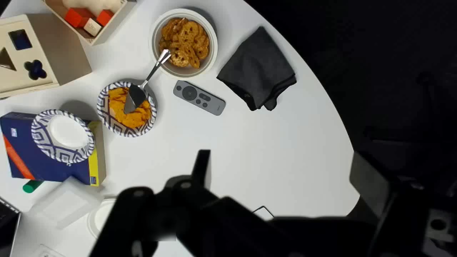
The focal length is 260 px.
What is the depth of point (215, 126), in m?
0.728
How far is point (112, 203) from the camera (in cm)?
81.4
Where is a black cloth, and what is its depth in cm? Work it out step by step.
Pixel: (257, 74)
Endpoints: (237, 49), (282, 92)
Apparent size = √((282 - 237)² + (92 - 49)²) = 62 px
Actual size ≈ 15.6 cm
Distance from the camera = focal length · actual size / apparent size = 260 · 15.6 / 62 = 65.4 cm
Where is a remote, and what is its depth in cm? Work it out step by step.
Pixel: (186, 91)
Endpoints: (175, 86), (223, 109)
Apparent size = √((223 - 175)² + (109 - 86)²) = 53 px
Actual size ≈ 13.8 cm
Distance from the camera = focal length · actual size / apparent size = 260 · 13.8 / 53 = 67.7 cm
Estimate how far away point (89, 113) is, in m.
0.708
